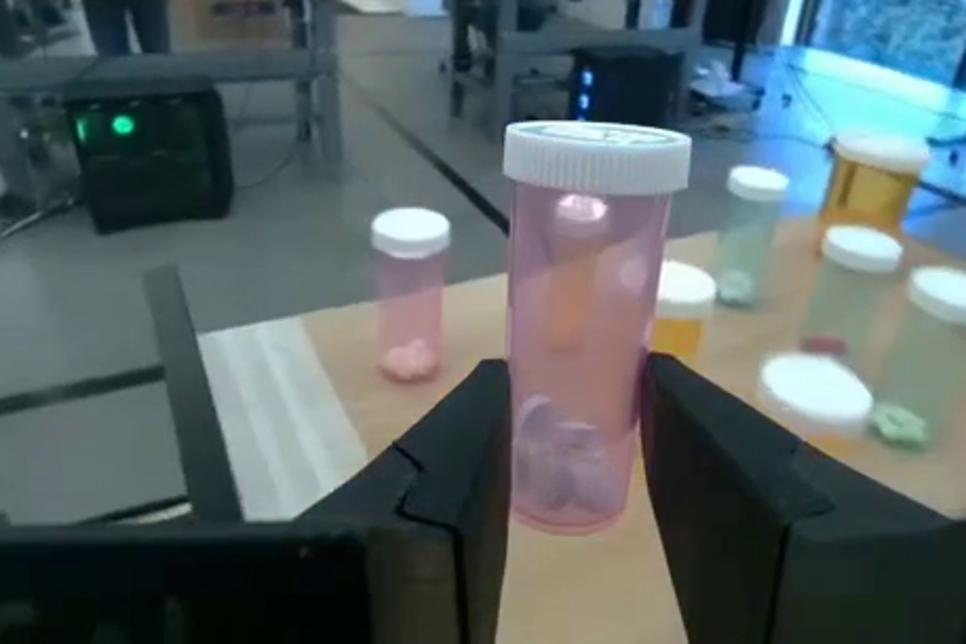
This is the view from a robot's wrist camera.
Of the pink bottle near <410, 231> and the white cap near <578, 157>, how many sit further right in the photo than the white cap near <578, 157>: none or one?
None.

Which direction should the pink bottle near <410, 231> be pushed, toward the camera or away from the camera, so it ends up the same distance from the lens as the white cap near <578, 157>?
Toward the camera.

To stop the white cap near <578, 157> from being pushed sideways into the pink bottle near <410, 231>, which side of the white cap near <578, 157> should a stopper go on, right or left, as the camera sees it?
Left.

